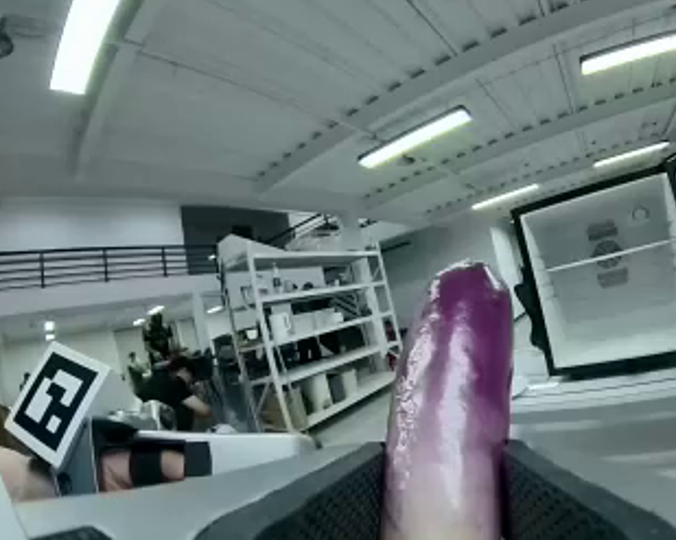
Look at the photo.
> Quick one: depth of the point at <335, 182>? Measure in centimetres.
Around 433.5 centimetres.
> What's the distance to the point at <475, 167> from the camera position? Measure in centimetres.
Around 420.8 centimetres.
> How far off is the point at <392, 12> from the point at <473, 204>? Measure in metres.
Around 3.312 metres.
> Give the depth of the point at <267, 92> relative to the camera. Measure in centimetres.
Around 254.5 centimetres.
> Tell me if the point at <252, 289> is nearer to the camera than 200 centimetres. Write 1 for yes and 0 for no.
0
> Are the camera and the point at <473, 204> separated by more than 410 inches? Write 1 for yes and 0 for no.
0
